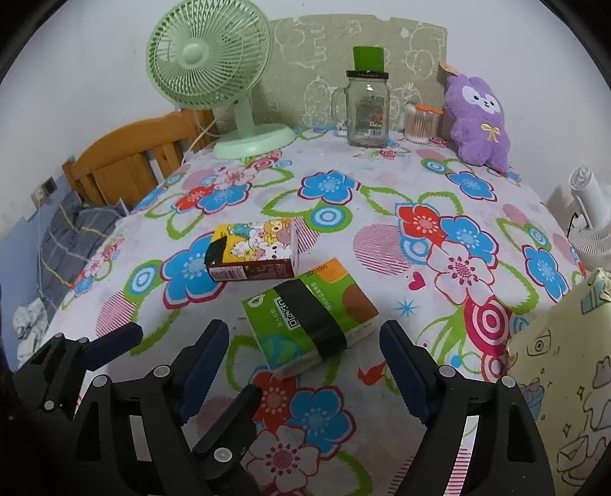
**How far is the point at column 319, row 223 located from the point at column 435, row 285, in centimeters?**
Looks like 12.4 cm.

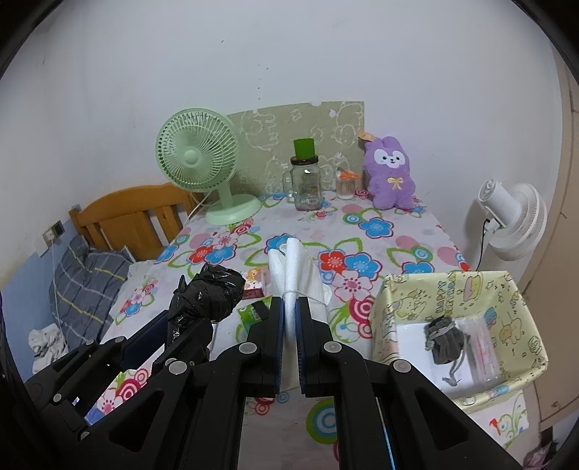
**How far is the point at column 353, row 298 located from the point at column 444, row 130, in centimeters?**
Looks like 63.0 cm.

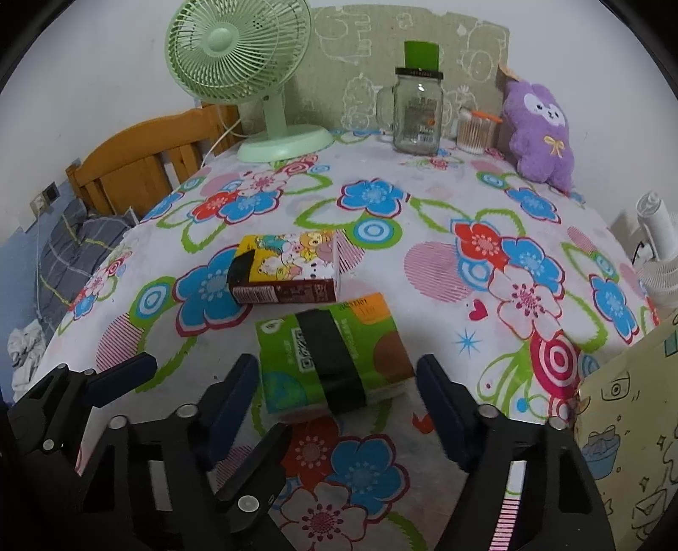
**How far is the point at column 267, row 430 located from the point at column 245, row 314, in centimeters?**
Looks like 8.1 cm.

